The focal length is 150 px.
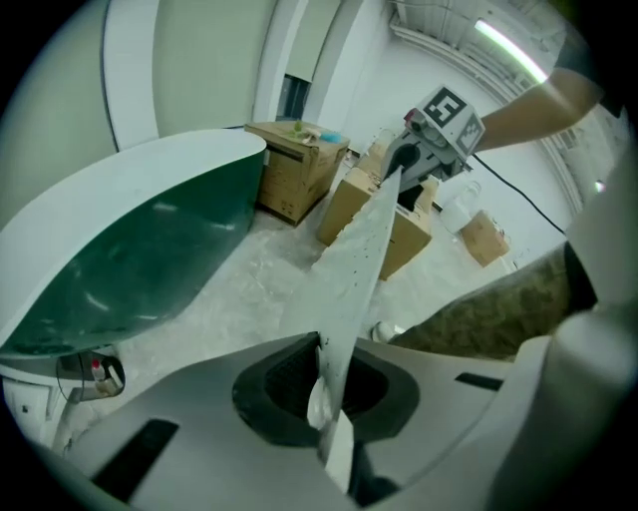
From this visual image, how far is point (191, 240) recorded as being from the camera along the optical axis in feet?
1.431

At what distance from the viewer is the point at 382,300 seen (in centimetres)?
97.5

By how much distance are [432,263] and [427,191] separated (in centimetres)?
89.6

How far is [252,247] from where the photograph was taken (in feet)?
3.026

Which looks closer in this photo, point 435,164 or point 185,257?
point 435,164

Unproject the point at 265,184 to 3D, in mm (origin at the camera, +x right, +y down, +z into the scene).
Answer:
(-365, -488, 935)

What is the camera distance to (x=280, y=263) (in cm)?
91.3

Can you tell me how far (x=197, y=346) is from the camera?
1.704 ft

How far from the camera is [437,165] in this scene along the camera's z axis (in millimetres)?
191

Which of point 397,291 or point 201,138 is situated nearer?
point 201,138

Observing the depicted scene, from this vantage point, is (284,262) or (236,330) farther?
(284,262)

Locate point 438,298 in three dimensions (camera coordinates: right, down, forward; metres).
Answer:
(1.096, 0.396, 1.168)

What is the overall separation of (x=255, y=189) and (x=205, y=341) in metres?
0.793

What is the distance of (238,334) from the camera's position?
0.619 m

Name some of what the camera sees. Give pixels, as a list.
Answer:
- green-sided bathtub (150, 250)

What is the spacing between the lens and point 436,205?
2.767m

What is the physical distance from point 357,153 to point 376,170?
2894 mm

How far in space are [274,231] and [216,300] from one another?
594mm
